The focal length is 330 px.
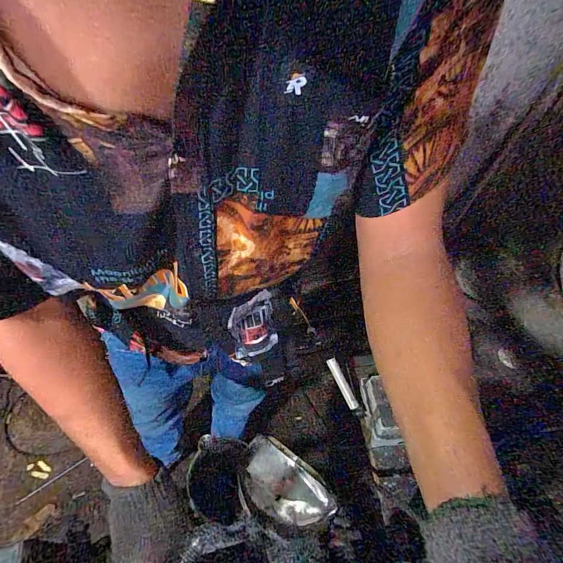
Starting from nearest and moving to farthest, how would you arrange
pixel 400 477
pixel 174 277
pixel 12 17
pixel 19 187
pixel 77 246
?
1. pixel 12 17
2. pixel 19 187
3. pixel 77 246
4. pixel 174 277
5. pixel 400 477

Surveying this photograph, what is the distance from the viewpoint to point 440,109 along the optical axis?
23.7 centimetres

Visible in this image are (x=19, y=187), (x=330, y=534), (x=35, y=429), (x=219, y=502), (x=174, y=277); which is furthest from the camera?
(x=35, y=429)

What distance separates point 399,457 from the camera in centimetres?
58.1

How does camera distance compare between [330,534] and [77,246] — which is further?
[330,534]

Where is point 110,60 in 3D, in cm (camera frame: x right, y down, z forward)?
(-8.6, -11.0, 16.8)

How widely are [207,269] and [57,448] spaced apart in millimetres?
1340

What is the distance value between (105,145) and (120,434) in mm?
297

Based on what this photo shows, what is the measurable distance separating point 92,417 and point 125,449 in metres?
0.050

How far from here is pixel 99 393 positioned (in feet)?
1.138

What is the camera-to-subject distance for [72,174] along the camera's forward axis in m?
0.203

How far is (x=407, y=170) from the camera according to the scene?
25.4cm

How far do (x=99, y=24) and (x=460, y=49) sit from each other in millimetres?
208

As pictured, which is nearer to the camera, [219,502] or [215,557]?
[215,557]

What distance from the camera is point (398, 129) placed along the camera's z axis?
9.56 inches

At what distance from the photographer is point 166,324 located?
0.434 metres

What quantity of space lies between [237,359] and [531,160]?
1.374 feet

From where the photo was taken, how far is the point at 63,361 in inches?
12.84

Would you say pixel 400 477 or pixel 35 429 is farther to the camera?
pixel 35 429

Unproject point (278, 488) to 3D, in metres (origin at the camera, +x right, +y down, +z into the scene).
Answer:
(-0.005, 0.310, 0.488)

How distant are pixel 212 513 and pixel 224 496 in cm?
2.8

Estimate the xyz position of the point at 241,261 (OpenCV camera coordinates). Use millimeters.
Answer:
(-37, -18, 303)

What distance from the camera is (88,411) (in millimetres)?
332
